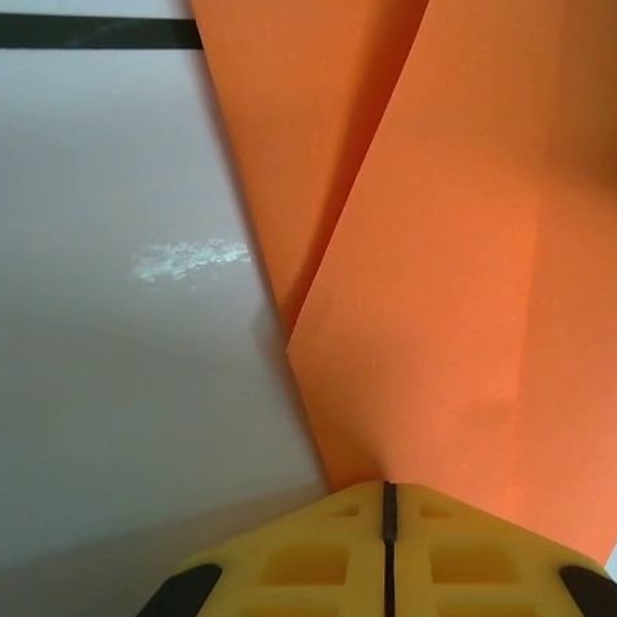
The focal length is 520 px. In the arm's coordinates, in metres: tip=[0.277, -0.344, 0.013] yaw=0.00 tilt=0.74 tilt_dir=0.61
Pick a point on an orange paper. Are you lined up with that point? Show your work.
Orange paper: pixel (500, 328)
Going straight down, the gripper lands at: (377, 500)
Error right in the picture ~ 0.024 m
Error up in the picture ~ 0.032 m
Picture right, in the arm's axes = (cos(yaw), sin(yaw)) = (cos(0.00), sin(0.00)) = (1.000, 0.000)
Picture up, in the arm's axes = (-sin(yaw), cos(yaw)) = (0.000, 1.000)
Move = error right * picture right + error up * picture up = 0.024 * (1.000, 0.000) + 0.032 * (0.000, 1.000) = (0.024, 0.032) m
Goal = tip + move = (0.277, -0.344) + (0.024, 0.032) = (0.301, -0.312) m
Length of the move = sqrt(0.024**2 + 0.032**2) = 0.040 m
Lined up (within 0.02 m)? 0.040 >= 0.02, so no
